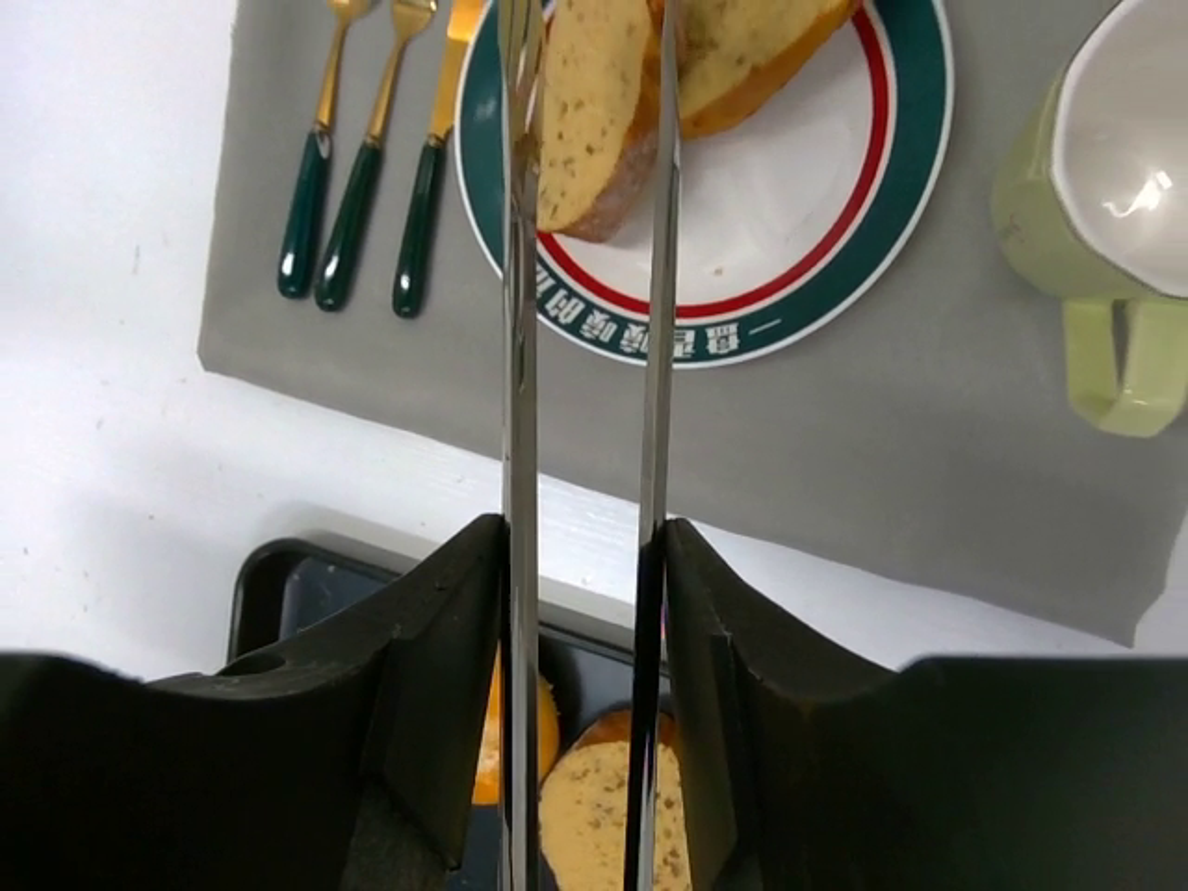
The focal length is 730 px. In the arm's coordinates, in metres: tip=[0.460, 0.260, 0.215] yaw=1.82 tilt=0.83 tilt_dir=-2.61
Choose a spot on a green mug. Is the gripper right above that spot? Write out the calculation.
Green mug: pixel (1107, 203)
Where the gripper would land: (719, 453)
Gap right in the picture ≈ 0.144 m
Gap up in the picture ≈ 0.099 m
Picture right, in the arm's axes = (cos(yaw), sin(yaw)) = (cos(1.82), sin(1.82)) = (-0.247, 0.969)
Picture up, in the arm's axes = (-sin(yaw), cos(yaw)) = (-0.969, -0.247)
Move = gap right × picture right + gap up × picture up = 0.144 × (-0.247, 0.969) + 0.099 × (-0.969, -0.247) = (-0.131, 0.115) m
Target = tip + move = (0.460, 0.260) + (-0.131, 0.115) = (0.329, 0.375) m
Length of the move = √((-0.131)² + 0.115²) = 0.174 m
Lined up (within 0.02 m)? 0.174 ≥ 0.02, so no
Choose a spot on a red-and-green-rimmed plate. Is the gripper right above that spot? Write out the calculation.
Red-and-green-rimmed plate: pixel (812, 297)
Where the gripper would land: (719, 453)
Gap right in the picture ≈ 0.038 m
Gap up in the picture ≈ 0.065 m
Picture right, in the arm's axes = (cos(yaw), sin(yaw)) = (cos(1.82), sin(1.82)) = (-0.247, 0.969)
Picture up, in the arm's axes = (-sin(yaw), cos(yaw)) = (-0.969, -0.247)
Move = gap right × picture right + gap up × picture up = 0.038 × (-0.247, 0.969) + 0.065 × (-0.969, -0.247) = (-0.072, 0.021) m
Target = tip + move = (0.460, 0.260) + (-0.072, 0.021) = (0.388, 0.281) m
Length of the move = √((-0.072)² + 0.021²) = 0.075 m
Lined up (within 0.02 m)? 0.075 ≥ 0.02, so no
